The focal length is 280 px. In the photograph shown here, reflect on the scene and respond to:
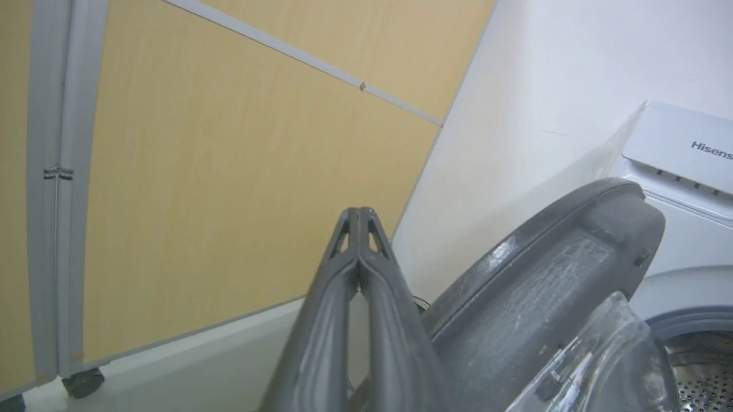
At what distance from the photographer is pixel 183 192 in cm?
50.5

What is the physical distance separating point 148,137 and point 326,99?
35.5 centimetres

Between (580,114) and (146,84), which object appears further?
(580,114)

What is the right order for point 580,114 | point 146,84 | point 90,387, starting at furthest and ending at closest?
point 580,114 → point 90,387 → point 146,84

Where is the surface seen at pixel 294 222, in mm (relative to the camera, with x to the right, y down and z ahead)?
(-187, 64, 738)

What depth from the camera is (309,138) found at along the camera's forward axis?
65.6 centimetres

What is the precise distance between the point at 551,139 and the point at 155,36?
40.59 inches

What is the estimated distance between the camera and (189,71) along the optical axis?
43.1 cm

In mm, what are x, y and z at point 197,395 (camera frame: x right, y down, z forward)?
(-376, 442, 608)

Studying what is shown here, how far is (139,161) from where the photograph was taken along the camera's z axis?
1.422 ft

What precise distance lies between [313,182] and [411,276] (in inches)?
26.74

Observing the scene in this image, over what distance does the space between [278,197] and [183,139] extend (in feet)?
0.788

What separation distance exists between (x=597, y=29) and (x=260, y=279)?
1.220 meters

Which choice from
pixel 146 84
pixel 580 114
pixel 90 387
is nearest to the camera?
pixel 146 84

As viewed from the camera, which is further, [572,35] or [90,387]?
[572,35]

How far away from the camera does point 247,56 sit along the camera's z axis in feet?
1.592

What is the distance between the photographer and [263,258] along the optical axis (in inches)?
28.18

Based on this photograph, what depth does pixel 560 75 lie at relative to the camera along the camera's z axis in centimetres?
86.5

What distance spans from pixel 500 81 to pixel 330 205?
0.737 meters

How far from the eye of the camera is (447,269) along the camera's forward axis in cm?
110.1

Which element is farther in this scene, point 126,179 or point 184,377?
point 184,377

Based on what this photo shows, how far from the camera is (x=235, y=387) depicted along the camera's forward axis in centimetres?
65.7

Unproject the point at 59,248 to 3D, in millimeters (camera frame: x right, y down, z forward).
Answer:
(-460, 74, 399)
